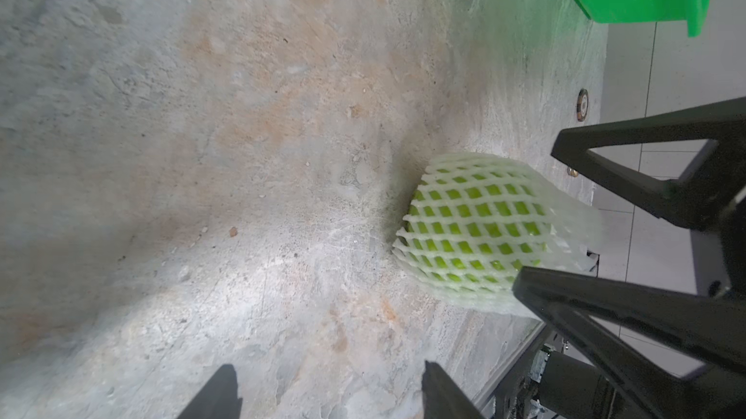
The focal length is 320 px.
The sleeved custard apple at (470,231): still ahead of the fingertips after they advance 3.6 cm in the direction they face? Yes or no?
Yes

what's the side-to-side gap from the fingers to the sleeved custard apple at (470,231)
Answer in centimeters.
right: 7.3

